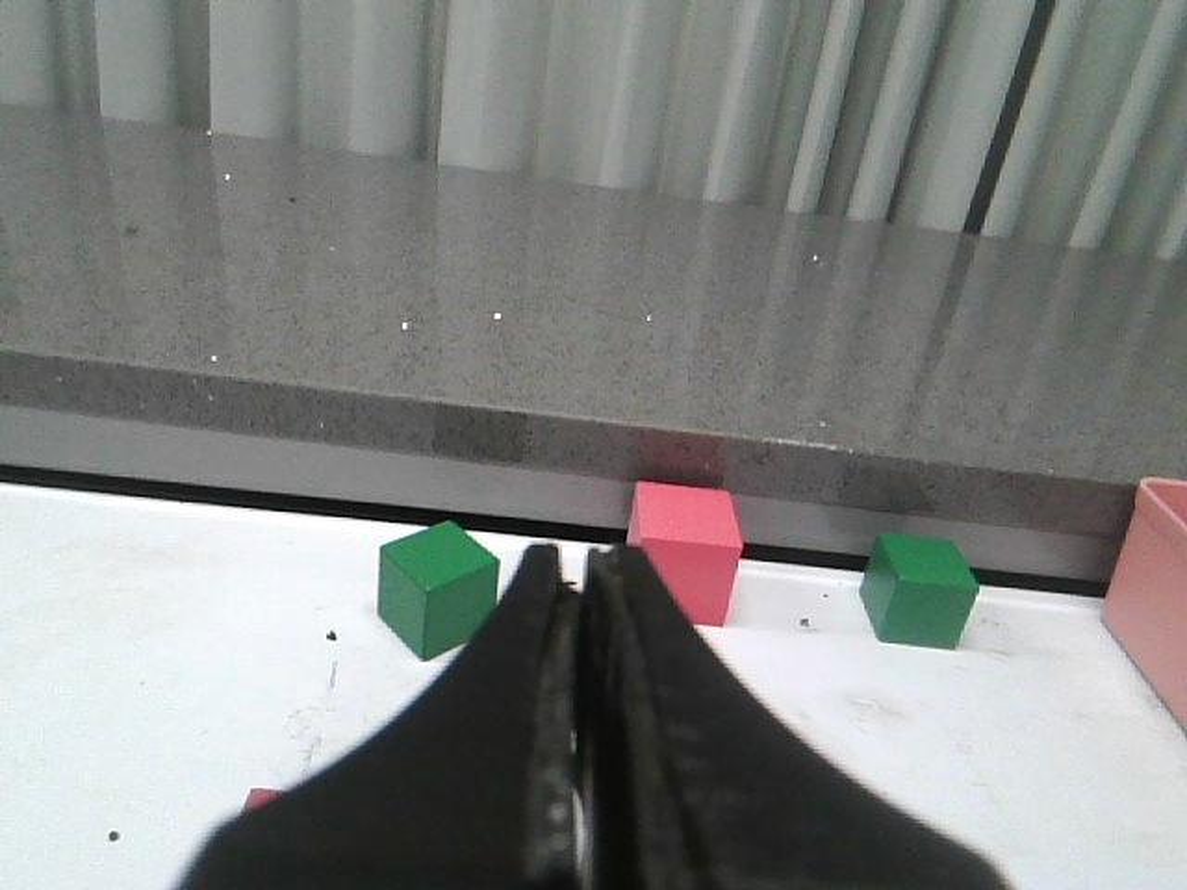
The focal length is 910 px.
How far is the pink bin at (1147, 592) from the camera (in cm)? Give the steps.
Real size ≈ 11.8 cm
Opposite edges: (1145, 479), (1145, 675)
Size in pixels = 675 - 479 = 196 px
Depth = focal length × real size / size in pixels = 910 × 11.8 / 196 = 54.8 cm
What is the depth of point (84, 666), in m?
0.461
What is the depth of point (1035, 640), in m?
0.575
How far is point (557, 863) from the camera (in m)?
0.059
